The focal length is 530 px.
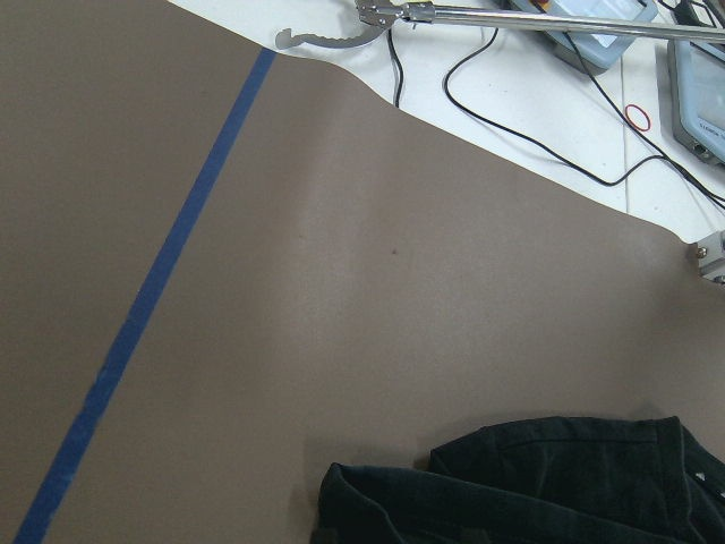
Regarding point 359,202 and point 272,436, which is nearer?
point 272,436

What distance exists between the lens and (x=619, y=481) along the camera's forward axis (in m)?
0.315

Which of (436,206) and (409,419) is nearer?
(409,419)

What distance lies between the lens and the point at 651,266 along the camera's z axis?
40.7 cm

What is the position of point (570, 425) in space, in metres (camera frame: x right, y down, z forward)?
(0.126, 0.091, 0.319)

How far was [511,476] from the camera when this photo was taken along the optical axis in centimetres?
29.1

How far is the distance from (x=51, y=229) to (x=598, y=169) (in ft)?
1.838

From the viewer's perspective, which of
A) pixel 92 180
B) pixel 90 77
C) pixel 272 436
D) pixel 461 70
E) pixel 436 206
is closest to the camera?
pixel 272 436

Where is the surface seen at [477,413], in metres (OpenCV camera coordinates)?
(0.066, 0.080, 0.304)

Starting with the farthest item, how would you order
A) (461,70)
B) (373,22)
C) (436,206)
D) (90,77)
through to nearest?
(461,70) > (373,22) > (436,206) > (90,77)

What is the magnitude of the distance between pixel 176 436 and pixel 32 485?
5.9 cm

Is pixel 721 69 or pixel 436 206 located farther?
pixel 721 69

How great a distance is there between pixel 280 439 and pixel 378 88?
391 mm

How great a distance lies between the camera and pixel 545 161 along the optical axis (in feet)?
1.913

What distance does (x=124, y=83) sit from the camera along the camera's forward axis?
312 mm

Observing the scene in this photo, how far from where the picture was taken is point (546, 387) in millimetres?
328

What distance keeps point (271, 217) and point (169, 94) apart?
0.100 metres

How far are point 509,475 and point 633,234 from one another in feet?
0.757

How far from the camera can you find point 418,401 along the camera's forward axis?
0.294 m

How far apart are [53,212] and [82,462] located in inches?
4.92

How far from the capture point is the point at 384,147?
0.362 meters

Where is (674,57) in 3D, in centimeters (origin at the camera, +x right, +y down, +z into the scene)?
(44.4, -31.1, 74.7)

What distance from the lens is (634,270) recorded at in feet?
1.309
